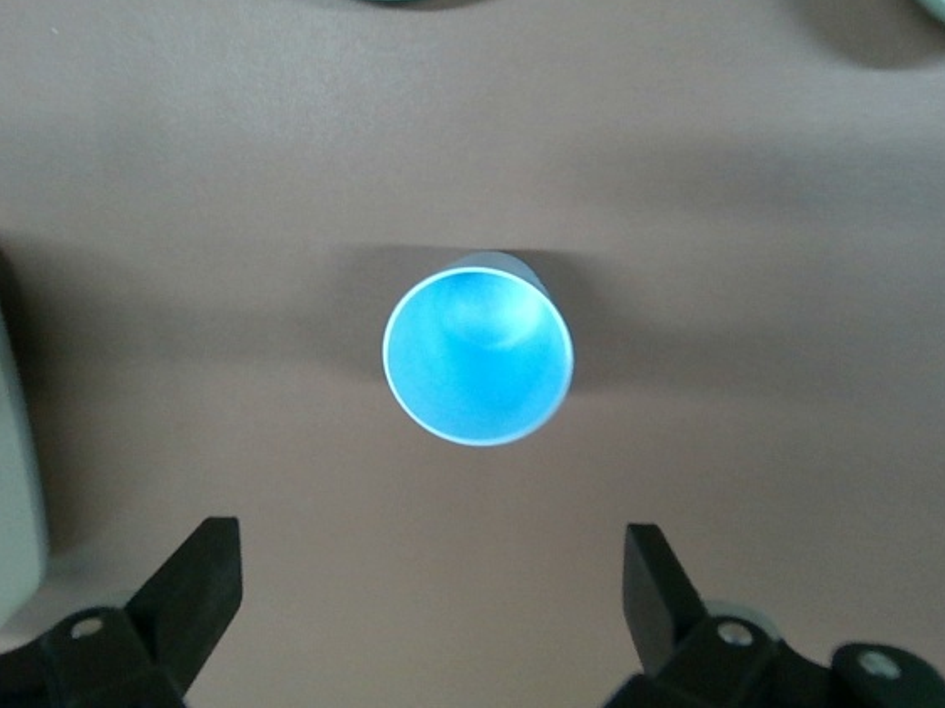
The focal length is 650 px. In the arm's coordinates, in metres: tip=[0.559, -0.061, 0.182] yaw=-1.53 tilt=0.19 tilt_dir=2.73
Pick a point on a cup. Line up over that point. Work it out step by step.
Cup: pixel (478, 347)
Where the gripper would land: (485, 336)
Gap right in the image ≈ -0.004 m
Gap up in the image ≈ -0.007 m
Image right, in the arm's axes = (cos(yaw), sin(yaw)) = (cos(-1.53), sin(-1.53)) = (0.041, -0.999)
Image up, in the arm's axes = (-sin(yaw), cos(yaw)) = (0.999, 0.041)
Move = gap right × image right + gap up × image up = -0.004 × (0.041, -0.999) + (-0.007) × (0.999, 0.041) = (-0.007, 0.004) m
Goal = tip + move = (0.559, -0.061) + (-0.007, 0.004) = (0.552, -0.057) m
Length of the move = √((-0.007)² + 0.004²) = 0.008 m
Already lined up (within 0.02 m)? 0.008 < 0.02, so yes
